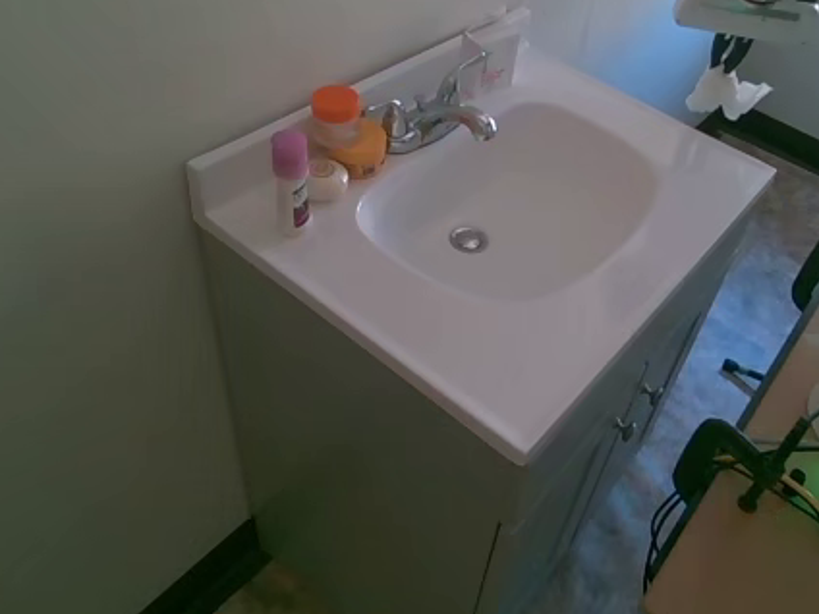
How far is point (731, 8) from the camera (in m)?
1.058
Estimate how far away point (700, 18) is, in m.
1.071
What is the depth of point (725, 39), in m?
1.104
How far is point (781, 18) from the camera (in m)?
1.061
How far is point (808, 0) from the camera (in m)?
1.020
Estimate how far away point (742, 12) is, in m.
1.059
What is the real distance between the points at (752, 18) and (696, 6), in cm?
8.2
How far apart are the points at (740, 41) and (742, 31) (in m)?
0.023
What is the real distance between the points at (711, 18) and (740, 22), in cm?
4.1
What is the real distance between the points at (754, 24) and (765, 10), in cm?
2.4
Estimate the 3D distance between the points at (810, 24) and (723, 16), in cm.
12.0
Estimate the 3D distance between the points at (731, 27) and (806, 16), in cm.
10.0
